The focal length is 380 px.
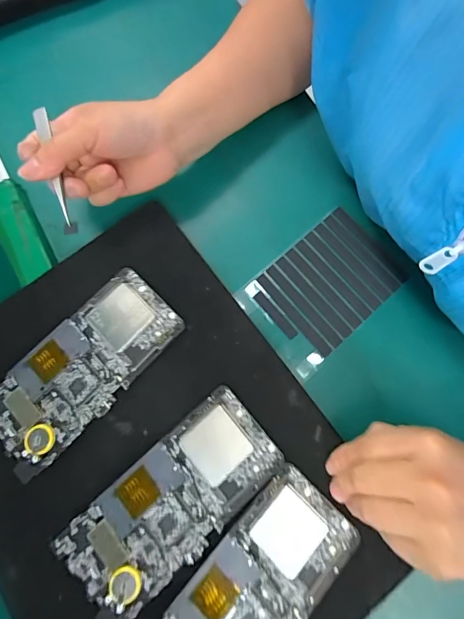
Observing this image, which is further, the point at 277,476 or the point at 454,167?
the point at 277,476

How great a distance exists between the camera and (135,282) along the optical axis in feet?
1.064

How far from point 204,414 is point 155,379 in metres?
0.047

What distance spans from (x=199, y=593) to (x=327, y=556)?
8.8cm

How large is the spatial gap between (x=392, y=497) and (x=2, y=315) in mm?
311

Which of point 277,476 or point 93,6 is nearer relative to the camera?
point 277,476

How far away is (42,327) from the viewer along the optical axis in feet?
1.051

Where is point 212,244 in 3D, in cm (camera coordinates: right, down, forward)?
(-1.6, -6.3, 34.4)

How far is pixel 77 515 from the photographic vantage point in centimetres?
30.5

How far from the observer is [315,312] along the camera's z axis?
34.1 centimetres

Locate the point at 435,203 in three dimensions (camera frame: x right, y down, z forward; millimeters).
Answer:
(112, -60, 194)

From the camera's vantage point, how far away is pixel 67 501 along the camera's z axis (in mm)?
312

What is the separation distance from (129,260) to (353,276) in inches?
7.78

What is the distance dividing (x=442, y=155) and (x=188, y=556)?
0.301 meters

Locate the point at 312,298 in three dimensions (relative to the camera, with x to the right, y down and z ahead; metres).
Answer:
(0.075, -0.015, 0.343)

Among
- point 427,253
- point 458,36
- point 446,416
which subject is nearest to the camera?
point 458,36

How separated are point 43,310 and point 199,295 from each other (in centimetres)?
12.4

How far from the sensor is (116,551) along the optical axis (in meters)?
0.296

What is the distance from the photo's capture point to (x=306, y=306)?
1.123 feet

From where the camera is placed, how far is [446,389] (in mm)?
326

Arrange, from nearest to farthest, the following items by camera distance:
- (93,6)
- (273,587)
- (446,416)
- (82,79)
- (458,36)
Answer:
(458,36)
(273,587)
(446,416)
(93,6)
(82,79)

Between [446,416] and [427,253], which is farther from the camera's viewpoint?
[446,416]

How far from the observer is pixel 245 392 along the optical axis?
31.1 centimetres
